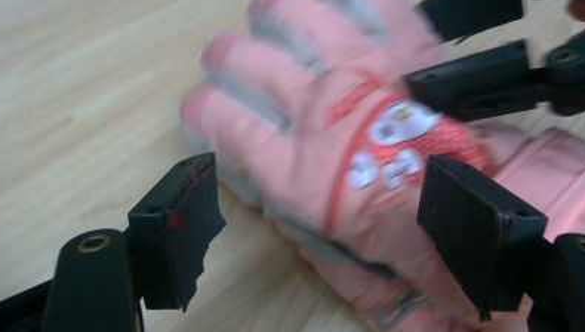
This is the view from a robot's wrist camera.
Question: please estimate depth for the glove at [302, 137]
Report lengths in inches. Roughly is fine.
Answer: 4 in

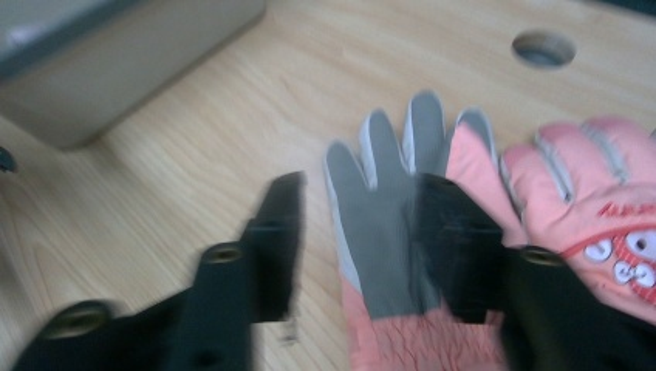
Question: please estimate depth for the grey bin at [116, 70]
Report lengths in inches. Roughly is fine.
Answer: 10 in

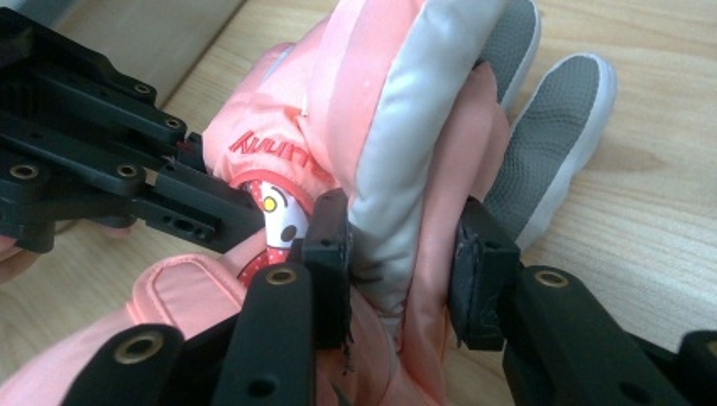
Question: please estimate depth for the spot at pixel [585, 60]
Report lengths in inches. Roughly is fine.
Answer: 4 in

